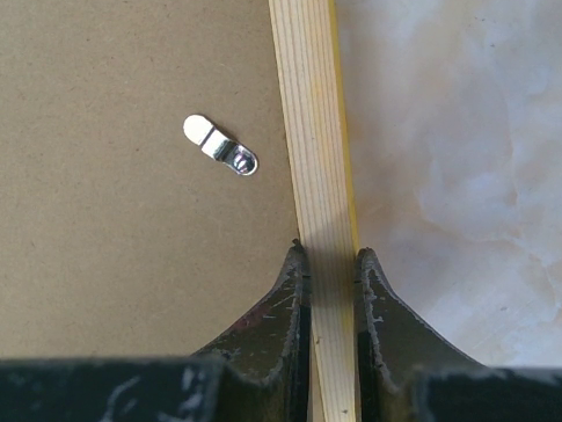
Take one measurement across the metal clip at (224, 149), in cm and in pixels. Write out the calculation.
Real size ≈ 2.5 cm
Edge pixels: (184, 120), (254, 171)
Apparent size = √((254 − 184)² + (171 − 120)²) = 87 px
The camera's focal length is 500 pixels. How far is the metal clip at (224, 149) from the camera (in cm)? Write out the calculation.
Distance = focal length × real size / apparent size = 500 × 2.5 / 87 = 14.4 cm
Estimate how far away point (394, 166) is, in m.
0.153
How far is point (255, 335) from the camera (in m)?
0.083
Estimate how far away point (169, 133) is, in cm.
15.1
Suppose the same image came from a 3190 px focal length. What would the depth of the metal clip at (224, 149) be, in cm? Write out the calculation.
Distance = focal length × real size / apparent size = 3190 × 2.5 / 87 = 91.7 cm
